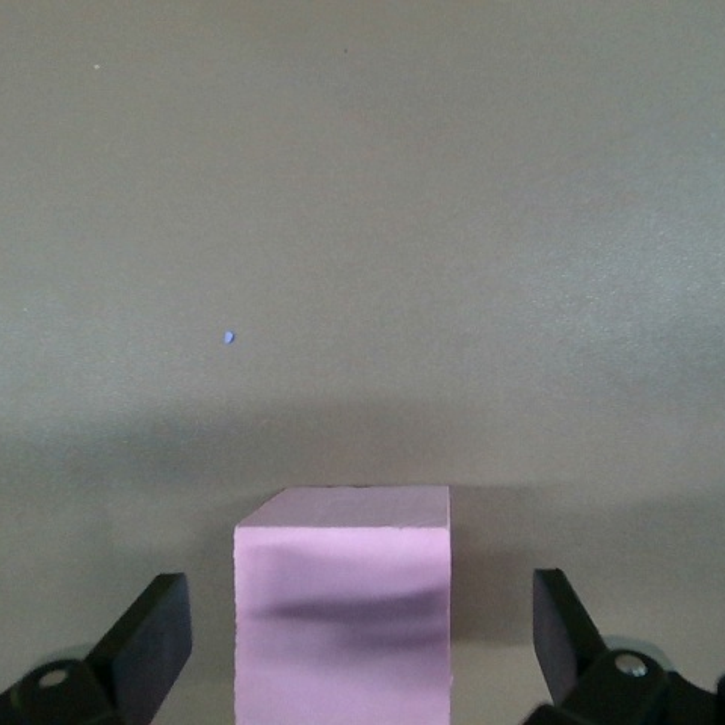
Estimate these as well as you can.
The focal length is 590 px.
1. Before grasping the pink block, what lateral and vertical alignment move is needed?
Left by 0.6 cm and up by 0.1 cm.
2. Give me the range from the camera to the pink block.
16.7 cm.
